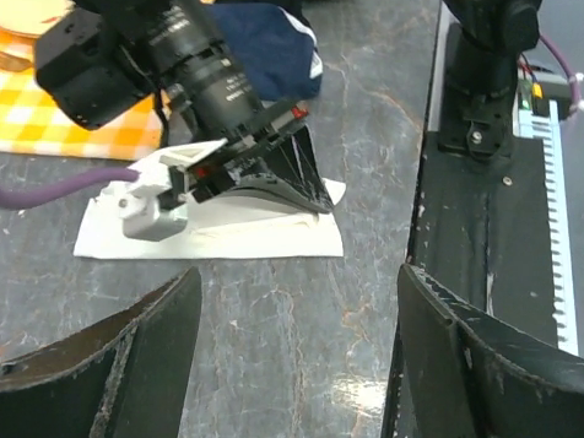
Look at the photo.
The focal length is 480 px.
Compute the norm of the vector from the spot at pixel <166, 65> to the spot at pixel <126, 421>. [cm]
27.8 centimeters
Which one is less deep in the scene, the spot at pixel <166, 65> or the spot at pixel <126, 421>?
the spot at pixel <126, 421>
Judging by depth only, is the spot at pixel <290, 160> nearer to the viewer than the spot at pixel <522, 109>? (Y/N)
Y
How far apart, point to point, are the spot at pixel <442, 86> and the spot at pixel <290, 160>? [cm]
22.1 centimeters
Depth of the spot at pixel <442, 86> from the viewer? [cm]
50.3 centimeters
Report the depth value at the spot at pixel <322, 216>. [cm]
42.3 centimeters
The spot at pixel <16, 269>: more than 70 centimeters from the lens or not? (Y/N)
N
